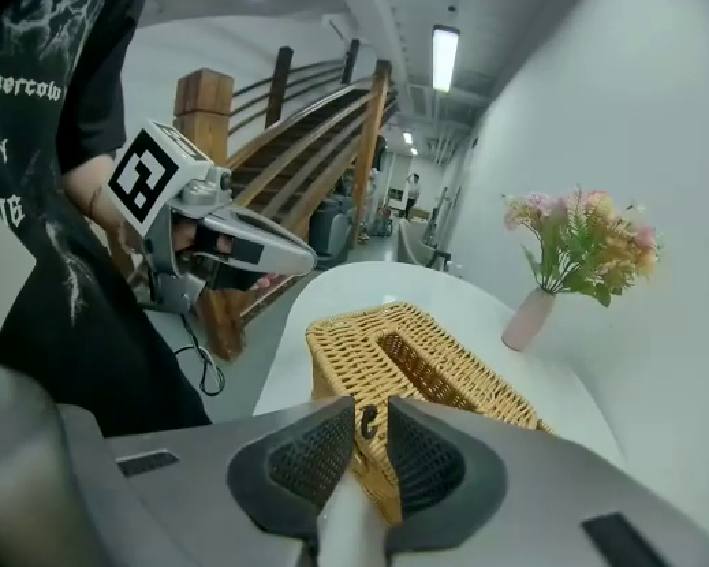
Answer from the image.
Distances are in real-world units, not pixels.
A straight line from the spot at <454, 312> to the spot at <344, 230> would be 1.890 m long.
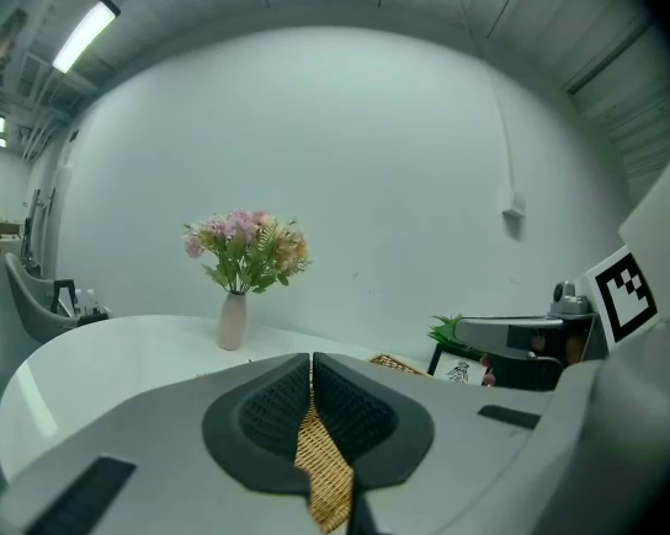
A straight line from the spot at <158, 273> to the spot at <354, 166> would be 0.858 m long.
